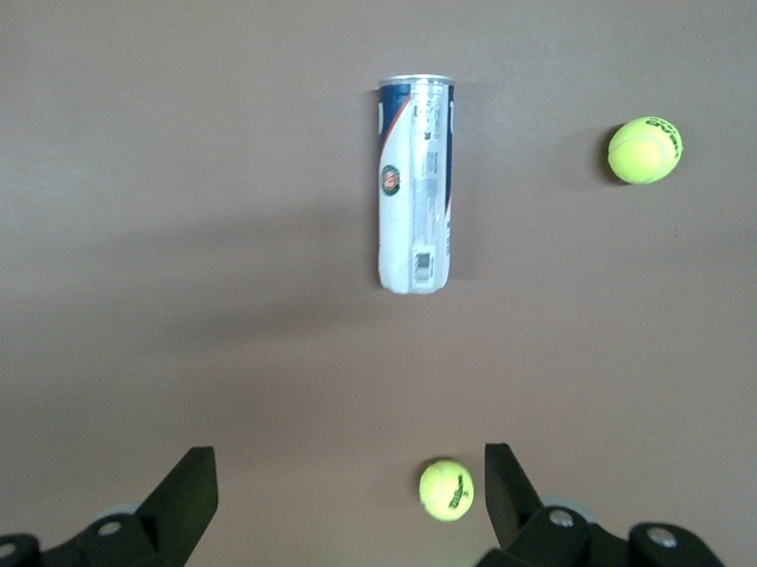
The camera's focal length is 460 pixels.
To slide the ball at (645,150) to the nearest side edge of the photo, which way should it move, right or left? Answer: right
From the camera's own point of view, is the ball toward its right or left? Answer: right
